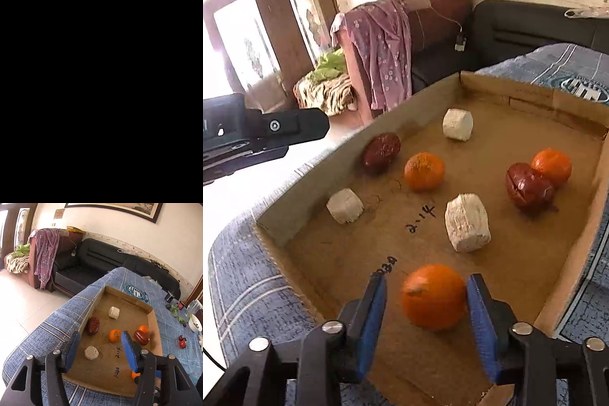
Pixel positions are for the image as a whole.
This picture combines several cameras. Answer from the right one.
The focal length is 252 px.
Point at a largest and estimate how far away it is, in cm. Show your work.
Pixel: (466, 228)
Opposite edges: (461, 193), (472, 251)
Size in pixels = √((472 - 461)² + (251 - 193)²) = 59 px
Actual size ≈ 3.7 cm
Distance from the camera = focal length × actual size / size in pixels = 252 × 3.7 / 59 = 15.8 cm
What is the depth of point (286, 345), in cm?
6.7
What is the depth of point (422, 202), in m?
0.198
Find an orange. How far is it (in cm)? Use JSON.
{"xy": [434, 297], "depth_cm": 11.5}
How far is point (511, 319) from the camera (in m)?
0.081
